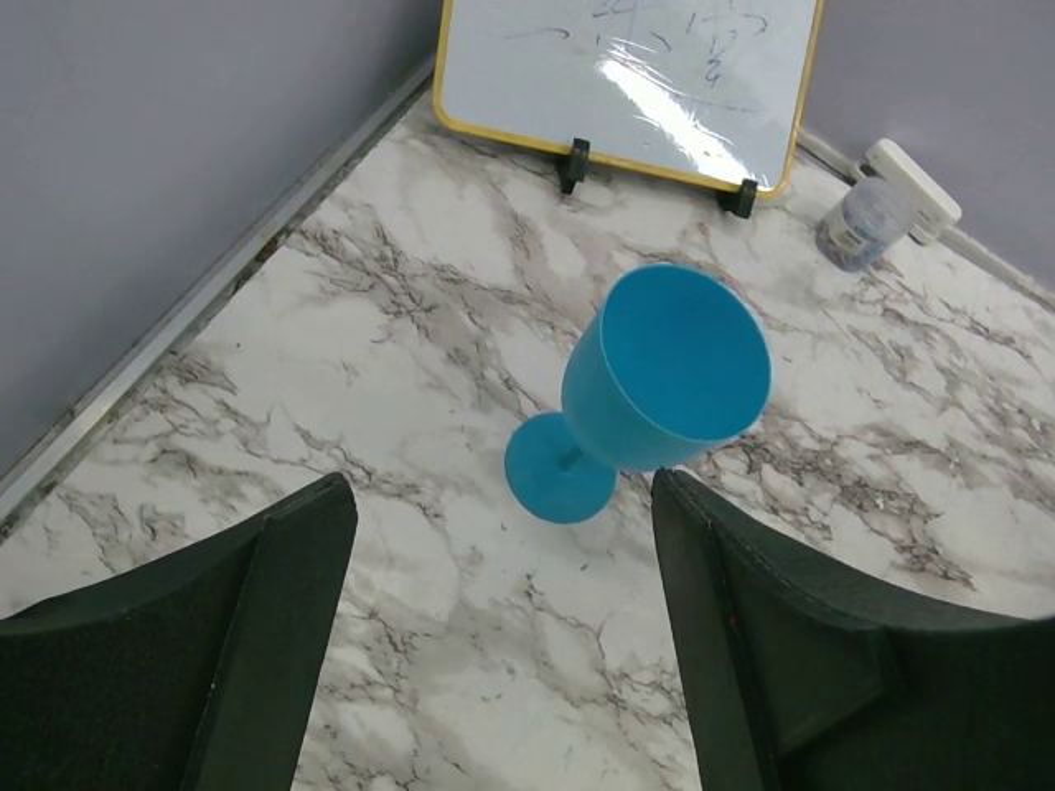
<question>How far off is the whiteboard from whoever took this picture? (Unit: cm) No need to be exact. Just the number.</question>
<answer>50</answer>
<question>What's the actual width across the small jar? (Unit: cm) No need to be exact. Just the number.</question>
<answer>5</answer>
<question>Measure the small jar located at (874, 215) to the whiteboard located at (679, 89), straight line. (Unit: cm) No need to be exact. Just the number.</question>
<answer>19</answer>
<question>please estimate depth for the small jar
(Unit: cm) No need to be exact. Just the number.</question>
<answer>52</answer>
